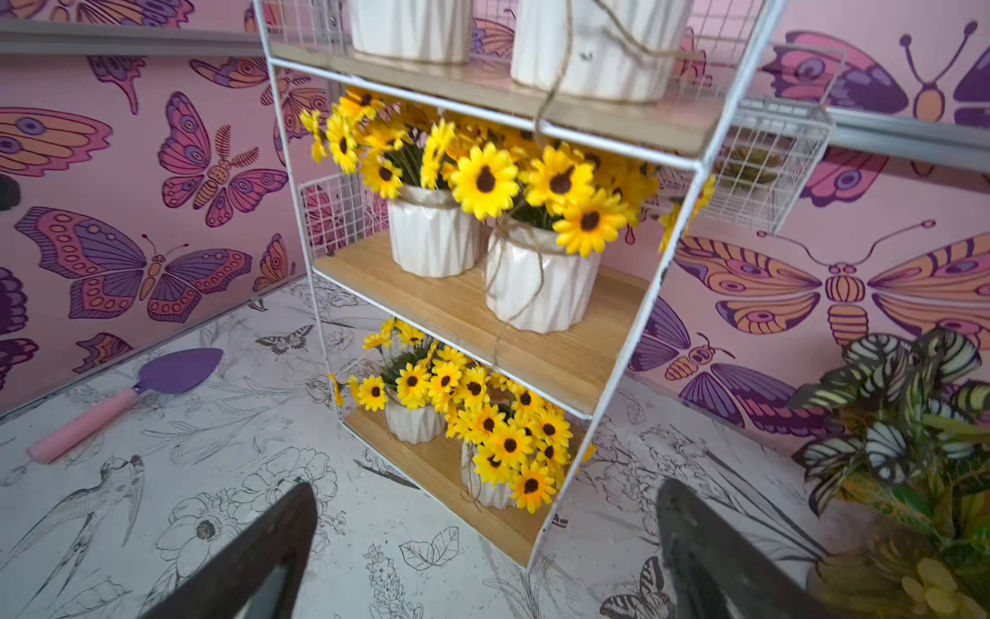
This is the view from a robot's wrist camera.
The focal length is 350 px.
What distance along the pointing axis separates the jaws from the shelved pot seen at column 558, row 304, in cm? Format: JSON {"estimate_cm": 17.5}
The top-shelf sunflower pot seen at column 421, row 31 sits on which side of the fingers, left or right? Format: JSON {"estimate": "left"}
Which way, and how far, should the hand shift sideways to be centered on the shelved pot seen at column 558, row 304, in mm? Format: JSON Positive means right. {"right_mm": 53}
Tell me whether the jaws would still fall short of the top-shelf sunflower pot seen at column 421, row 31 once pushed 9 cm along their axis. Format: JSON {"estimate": true}
